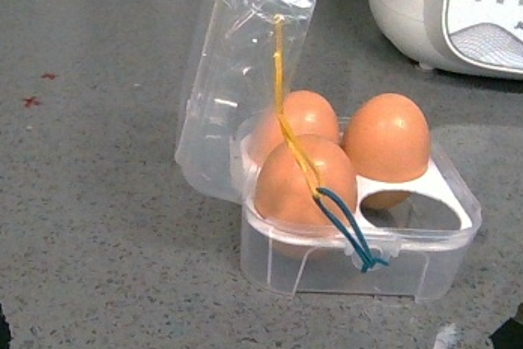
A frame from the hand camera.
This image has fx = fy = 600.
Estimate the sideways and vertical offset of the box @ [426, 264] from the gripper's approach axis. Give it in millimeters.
82 millimetres to the right / 73 millimetres down
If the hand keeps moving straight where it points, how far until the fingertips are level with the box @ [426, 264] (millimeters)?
117 millimetres
